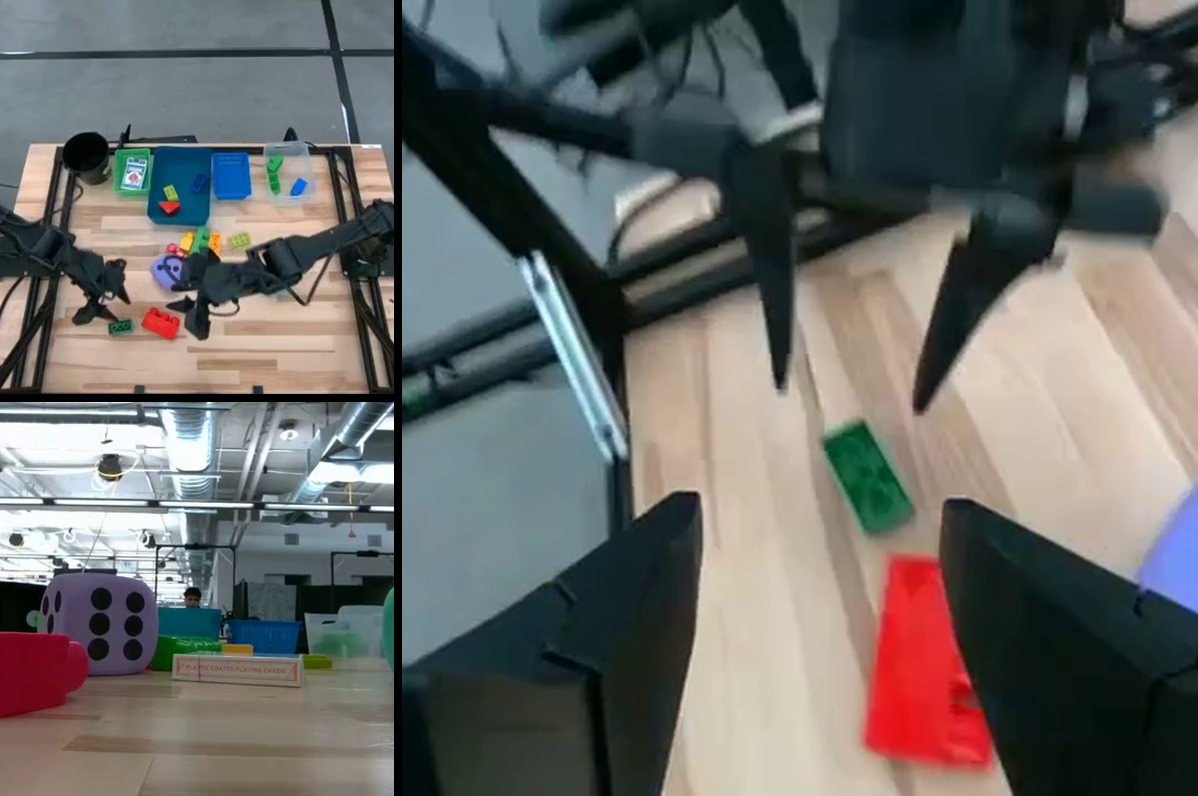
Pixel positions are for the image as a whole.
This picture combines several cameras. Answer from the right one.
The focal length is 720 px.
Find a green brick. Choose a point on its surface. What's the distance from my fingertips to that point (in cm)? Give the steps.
Where the fingertips would meet: pixel (822, 524), depth ~ 10.9 cm
Green brick: pixel (867, 476), depth ~ 41.5 cm
Forward = object depth - fingertip depth = 41.5 - 10.9 = 30.6 cm
Right of the fingertips ~ 5.5 cm
Down from the fingertips ~ 2.5 cm
Distance = sqrt(forward**2 + right**2 + down**2) = sqrt(30.6**2 + 5.5**2 + 2.5**2) = 31.2 cm
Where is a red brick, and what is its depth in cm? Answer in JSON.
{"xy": [931, 660], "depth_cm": 34.0}
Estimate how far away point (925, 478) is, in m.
0.42
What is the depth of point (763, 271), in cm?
26.9
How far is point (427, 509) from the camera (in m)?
1.82
